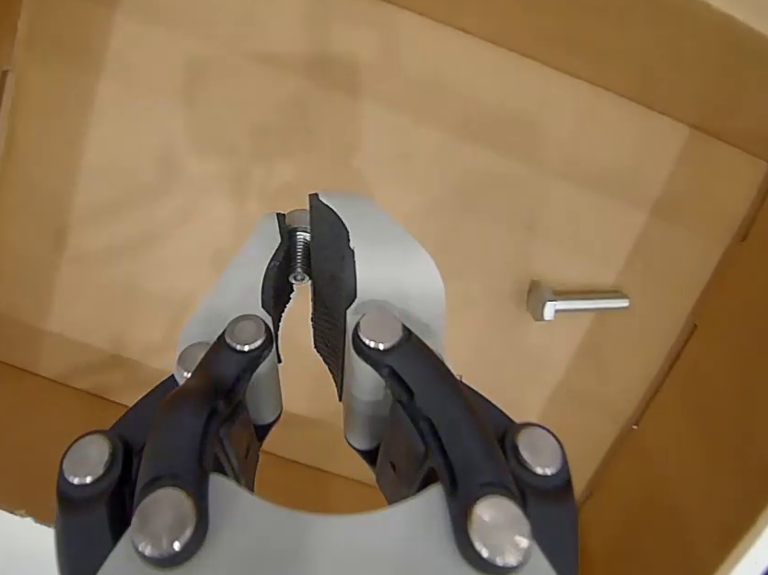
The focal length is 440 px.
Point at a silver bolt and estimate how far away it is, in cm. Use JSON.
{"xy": [578, 304], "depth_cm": 17.5}
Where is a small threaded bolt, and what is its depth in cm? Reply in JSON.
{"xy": [297, 247], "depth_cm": 12.4}
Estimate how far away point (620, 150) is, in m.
0.169
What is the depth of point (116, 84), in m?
0.174
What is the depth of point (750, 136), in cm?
15.1
